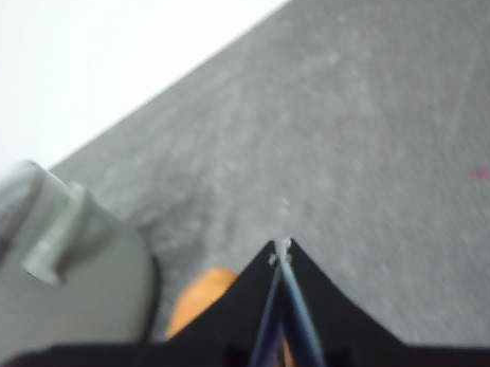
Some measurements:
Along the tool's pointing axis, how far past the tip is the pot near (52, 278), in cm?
Approximately 15.1 centimeters.

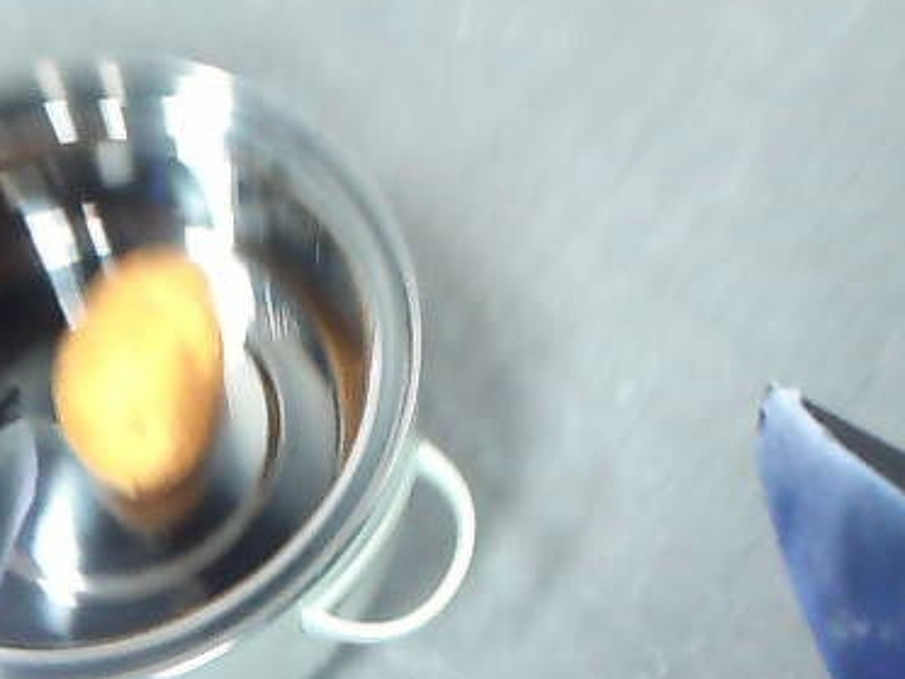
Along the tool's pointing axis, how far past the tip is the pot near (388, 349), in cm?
Approximately 23.2 centimeters.

